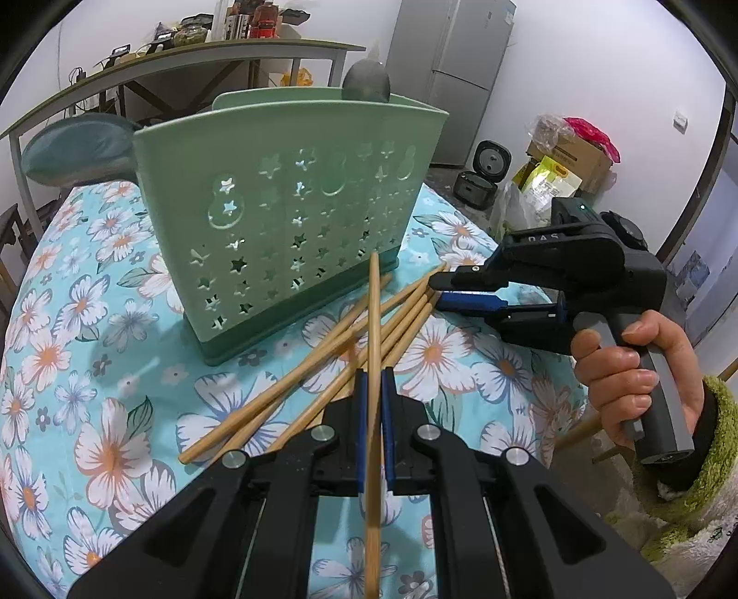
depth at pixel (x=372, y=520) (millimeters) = 88
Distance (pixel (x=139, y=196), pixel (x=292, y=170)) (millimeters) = 308
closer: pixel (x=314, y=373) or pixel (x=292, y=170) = pixel (x=292, y=170)
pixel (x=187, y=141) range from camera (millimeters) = 70
